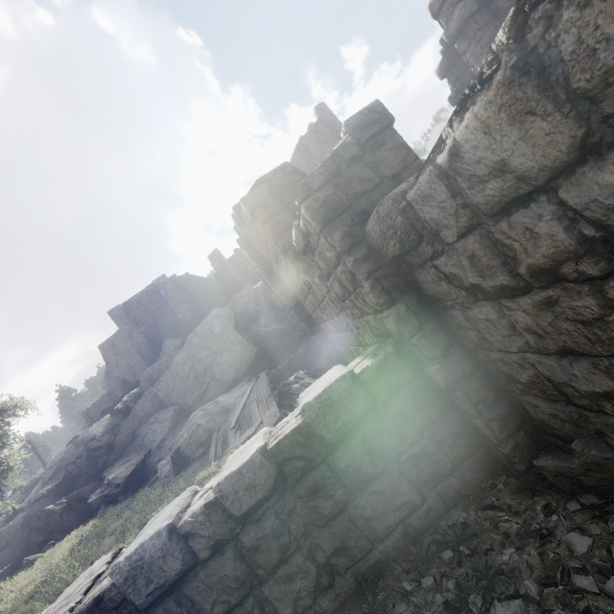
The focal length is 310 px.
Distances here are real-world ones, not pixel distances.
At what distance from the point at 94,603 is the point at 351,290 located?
12.7 ft

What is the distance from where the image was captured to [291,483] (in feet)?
9.93

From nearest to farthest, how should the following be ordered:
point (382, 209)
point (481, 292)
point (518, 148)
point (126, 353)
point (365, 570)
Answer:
point (518, 148), point (481, 292), point (382, 209), point (365, 570), point (126, 353)

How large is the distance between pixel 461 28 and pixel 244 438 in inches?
579

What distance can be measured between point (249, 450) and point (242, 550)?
88 cm

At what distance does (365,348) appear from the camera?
720cm

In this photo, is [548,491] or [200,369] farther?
[200,369]

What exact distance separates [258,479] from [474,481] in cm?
219

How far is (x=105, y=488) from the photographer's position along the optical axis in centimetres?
1886

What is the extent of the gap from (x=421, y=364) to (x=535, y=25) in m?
2.69

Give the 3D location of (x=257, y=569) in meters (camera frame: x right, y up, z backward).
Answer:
(-0.47, -2.49, -2.92)

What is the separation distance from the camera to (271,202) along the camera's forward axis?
7.61 meters

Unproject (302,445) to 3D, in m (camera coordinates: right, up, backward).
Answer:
(-0.04, -1.39, -3.08)

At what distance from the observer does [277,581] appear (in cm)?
292

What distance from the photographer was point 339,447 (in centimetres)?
310

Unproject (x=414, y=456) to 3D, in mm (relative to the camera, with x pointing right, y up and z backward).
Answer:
(1100, -1520, -3129)

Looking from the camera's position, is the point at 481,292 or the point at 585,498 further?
the point at 585,498

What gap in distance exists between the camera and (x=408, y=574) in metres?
2.77

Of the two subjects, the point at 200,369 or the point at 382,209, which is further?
the point at 200,369

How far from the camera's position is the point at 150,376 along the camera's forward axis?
2517 cm

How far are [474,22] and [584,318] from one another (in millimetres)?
11307

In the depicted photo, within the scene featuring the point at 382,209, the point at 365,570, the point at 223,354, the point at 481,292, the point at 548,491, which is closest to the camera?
the point at 481,292

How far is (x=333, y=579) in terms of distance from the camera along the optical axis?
295 cm
